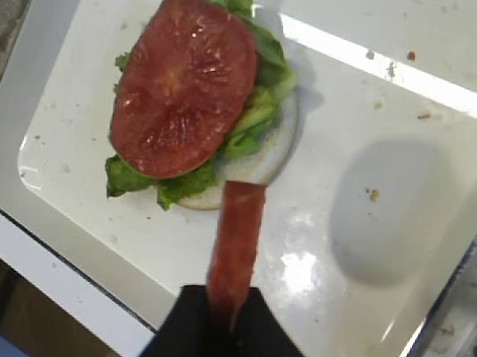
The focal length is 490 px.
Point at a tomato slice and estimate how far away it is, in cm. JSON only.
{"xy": [187, 81], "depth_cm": 21.7}
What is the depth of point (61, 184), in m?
0.297
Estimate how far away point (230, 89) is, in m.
0.210
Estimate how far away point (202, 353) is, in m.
0.098
